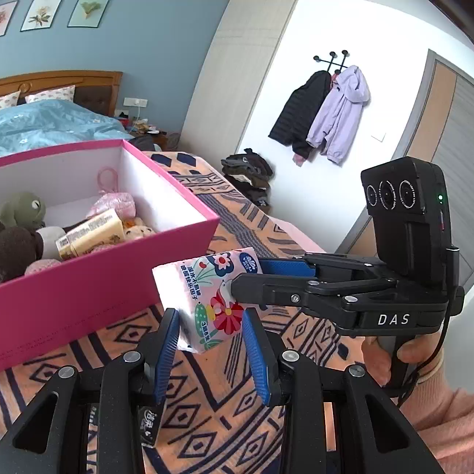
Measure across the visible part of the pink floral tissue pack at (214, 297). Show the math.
Real size ≈ 5.0 cm
Opposite edges: (202, 256), (226, 339)
Size in the image = √((226 − 202)² + (339 − 256)²) = 86 px
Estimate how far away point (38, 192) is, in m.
0.258
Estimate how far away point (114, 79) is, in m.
1.386
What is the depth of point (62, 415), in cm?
4.3
